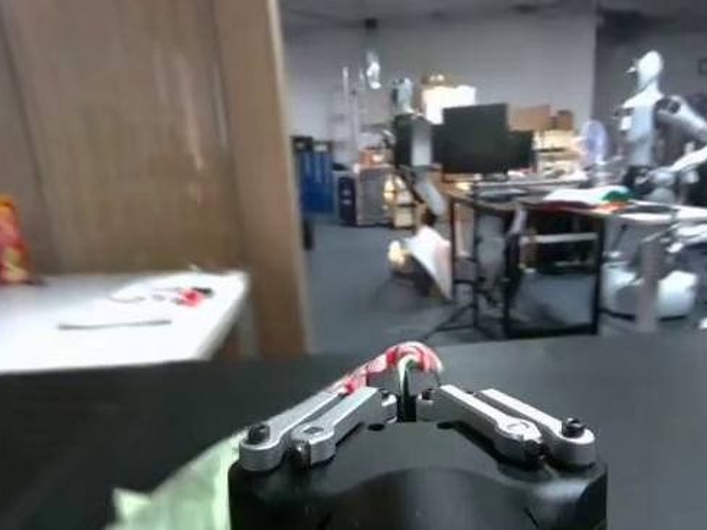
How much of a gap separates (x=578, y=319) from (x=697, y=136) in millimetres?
1170

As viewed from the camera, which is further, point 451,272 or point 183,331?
point 451,272

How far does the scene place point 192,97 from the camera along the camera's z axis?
1.344 meters

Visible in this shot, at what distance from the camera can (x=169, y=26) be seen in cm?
128.5

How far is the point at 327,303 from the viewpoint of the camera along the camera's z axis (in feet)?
11.170

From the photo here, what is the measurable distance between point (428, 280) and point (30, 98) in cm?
279.7

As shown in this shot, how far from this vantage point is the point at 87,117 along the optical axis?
4.223 ft

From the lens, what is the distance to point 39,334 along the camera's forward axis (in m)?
0.808

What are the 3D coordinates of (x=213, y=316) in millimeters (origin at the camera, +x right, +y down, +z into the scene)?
(-250, 92, 868)

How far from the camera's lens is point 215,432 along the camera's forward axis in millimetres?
482

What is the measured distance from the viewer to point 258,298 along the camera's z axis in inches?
47.96

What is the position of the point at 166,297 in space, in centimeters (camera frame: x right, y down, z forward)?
(-35.0, 6.1, 90.9)

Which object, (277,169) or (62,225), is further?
(62,225)

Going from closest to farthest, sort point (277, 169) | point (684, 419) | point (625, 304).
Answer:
point (684, 419) → point (277, 169) → point (625, 304)

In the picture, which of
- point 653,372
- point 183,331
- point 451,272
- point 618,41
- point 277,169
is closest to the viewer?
point 653,372

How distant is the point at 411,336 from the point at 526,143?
2.121 m

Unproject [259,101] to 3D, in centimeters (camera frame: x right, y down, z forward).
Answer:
(-20.8, -36.6, 107.3)

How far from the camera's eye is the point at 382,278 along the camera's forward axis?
12.895ft

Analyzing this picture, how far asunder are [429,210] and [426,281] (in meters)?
0.745

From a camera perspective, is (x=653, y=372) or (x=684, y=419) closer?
(x=684, y=419)

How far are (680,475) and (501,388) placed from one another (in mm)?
188

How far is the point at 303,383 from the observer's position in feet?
1.872

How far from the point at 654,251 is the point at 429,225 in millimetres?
2512
